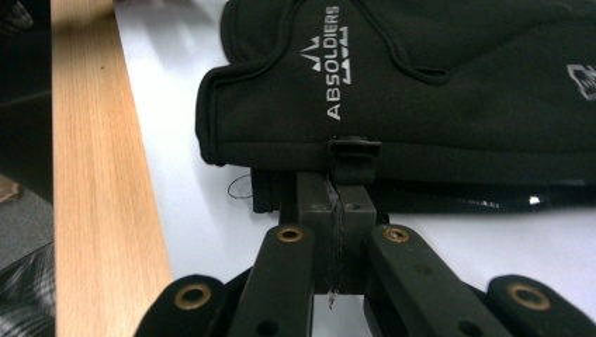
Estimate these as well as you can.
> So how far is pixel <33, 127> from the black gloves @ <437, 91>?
Approximately 29.9 cm.
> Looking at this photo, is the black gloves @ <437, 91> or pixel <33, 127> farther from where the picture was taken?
Pixel <33, 127>.
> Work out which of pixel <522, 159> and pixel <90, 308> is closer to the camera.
Pixel <522, 159>.
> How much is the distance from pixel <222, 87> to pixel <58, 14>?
Approximately 22.9 cm.
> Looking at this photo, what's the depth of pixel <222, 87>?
Approximately 10.0 cm.
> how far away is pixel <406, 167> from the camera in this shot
Approximately 9.3 cm.
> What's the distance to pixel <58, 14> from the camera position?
Approximately 23.5 cm.
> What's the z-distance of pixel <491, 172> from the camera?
Approximately 9.2 cm.
